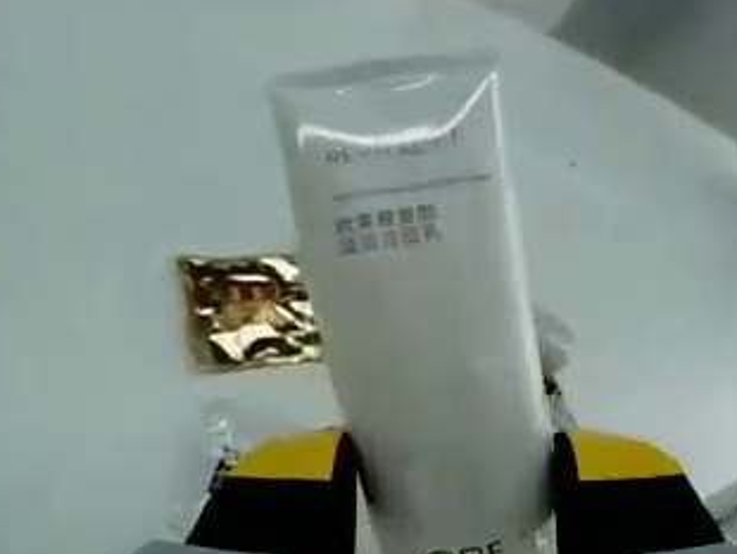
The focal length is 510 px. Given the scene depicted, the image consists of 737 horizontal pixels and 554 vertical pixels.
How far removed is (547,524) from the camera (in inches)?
3.87

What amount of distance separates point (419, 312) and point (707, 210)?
2.324ft

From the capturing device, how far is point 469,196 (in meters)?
0.09

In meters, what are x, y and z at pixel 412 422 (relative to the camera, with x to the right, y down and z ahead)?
(0.008, 0.029, 0.097)

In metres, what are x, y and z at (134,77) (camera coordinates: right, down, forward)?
(-0.172, -0.135, 0.311)

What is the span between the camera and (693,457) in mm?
267

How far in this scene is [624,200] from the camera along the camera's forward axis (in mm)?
486

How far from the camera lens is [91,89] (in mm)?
286

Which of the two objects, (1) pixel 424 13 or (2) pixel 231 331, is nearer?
(2) pixel 231 331

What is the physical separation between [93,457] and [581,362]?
27.1 centimetres

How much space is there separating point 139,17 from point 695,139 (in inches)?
42.13

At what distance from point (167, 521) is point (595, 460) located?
0.15 metres

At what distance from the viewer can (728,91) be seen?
1.97 meters

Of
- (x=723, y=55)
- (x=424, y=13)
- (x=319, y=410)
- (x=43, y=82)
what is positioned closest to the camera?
(x=319, y=410)

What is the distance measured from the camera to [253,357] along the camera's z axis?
0.711 ft

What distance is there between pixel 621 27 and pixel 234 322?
326.7 cm

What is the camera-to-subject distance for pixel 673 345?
343mm

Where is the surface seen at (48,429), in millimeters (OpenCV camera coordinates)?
(-124, 61, 158)

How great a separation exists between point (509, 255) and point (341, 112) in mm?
42

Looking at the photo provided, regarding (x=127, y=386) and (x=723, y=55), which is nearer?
(x=127, y=386)

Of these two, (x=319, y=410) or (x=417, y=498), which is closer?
(x=417, y=498)

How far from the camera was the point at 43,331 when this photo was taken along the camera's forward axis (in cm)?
18.2

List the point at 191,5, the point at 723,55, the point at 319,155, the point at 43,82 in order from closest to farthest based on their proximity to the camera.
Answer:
the point at 319,155, the point at 43,82, the point at 191,5, the point at 723,55
